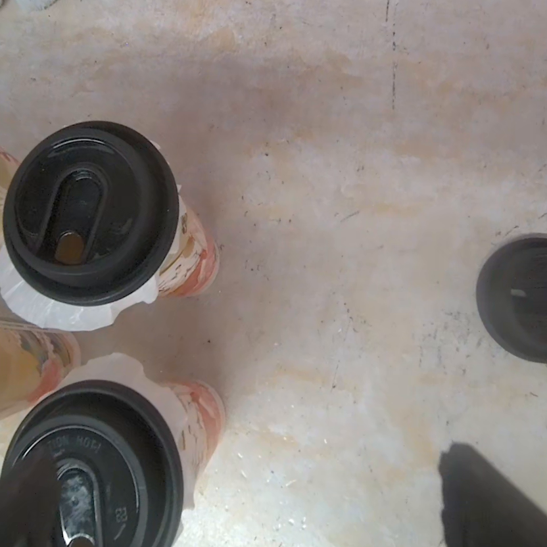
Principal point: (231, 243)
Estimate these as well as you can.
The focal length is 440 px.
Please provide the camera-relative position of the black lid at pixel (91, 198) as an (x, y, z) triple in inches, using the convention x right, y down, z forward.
(-2.9, -0.7, 8.6)
